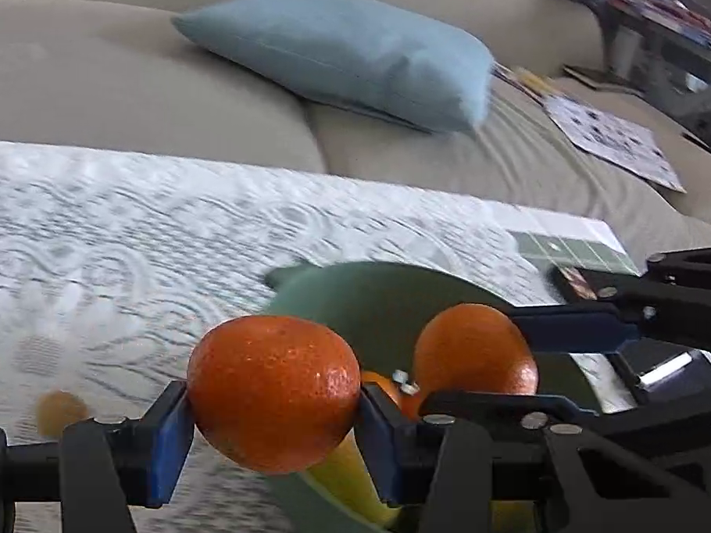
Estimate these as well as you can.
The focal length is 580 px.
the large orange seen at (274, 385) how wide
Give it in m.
0.042
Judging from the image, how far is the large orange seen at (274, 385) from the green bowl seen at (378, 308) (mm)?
224
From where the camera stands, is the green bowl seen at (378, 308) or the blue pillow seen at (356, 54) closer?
green bowl
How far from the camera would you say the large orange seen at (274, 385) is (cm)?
13.2
